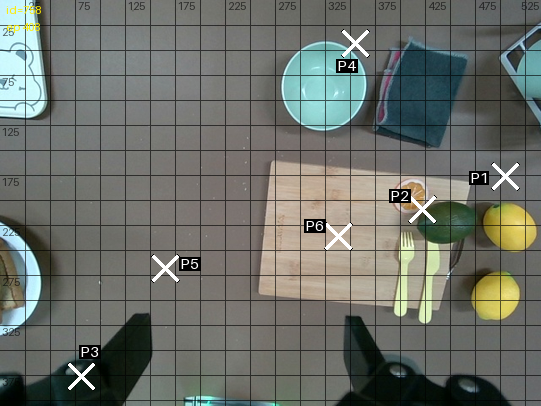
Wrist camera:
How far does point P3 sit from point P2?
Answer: Somewhere around 0.538 metres.
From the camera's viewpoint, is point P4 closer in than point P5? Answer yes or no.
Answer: yes
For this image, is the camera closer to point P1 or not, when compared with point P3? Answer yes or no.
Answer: no
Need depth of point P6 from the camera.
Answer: 0.555 metres.
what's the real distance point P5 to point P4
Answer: They're about 0.493 metres apart.
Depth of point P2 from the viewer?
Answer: Somewhere near 0.540 metres.
